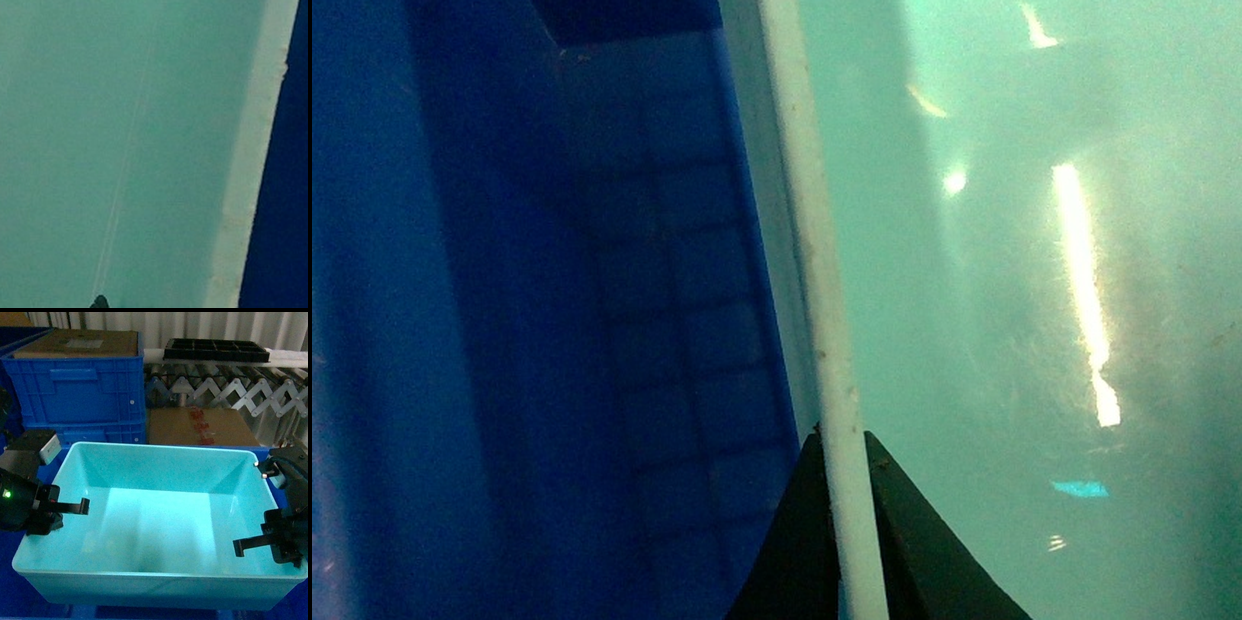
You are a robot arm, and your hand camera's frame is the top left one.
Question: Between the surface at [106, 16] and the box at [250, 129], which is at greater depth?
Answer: surface at [106, 16]

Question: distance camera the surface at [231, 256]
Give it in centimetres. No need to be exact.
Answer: 7

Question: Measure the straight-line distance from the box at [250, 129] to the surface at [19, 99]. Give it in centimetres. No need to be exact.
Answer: 10

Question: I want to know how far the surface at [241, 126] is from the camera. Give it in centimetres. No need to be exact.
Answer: 7

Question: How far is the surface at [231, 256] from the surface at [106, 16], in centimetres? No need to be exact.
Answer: 12

